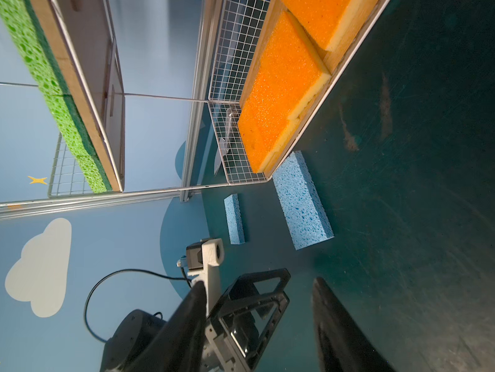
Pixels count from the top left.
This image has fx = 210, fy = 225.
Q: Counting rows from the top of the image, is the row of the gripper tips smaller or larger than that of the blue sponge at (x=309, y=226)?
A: larger
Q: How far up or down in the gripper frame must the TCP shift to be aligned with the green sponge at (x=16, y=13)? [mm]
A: 110 millimeters up
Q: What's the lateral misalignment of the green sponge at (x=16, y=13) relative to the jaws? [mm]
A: 143 millimeters left
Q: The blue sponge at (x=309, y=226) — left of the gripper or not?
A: no
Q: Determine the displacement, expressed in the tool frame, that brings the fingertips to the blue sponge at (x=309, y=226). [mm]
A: 78 millimeters right, then 107 millimeters down, then 161 millimeters forward
